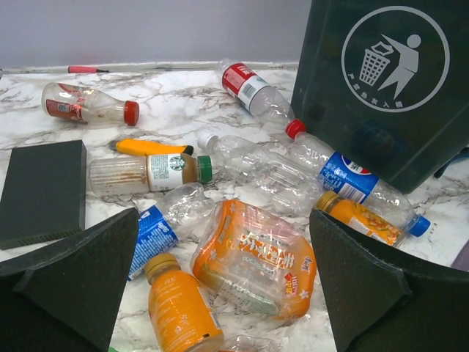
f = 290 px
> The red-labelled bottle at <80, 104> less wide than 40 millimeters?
no
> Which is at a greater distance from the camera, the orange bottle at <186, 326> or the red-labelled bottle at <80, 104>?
red-labelled bottle
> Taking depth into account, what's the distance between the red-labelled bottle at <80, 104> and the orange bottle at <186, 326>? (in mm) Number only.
396
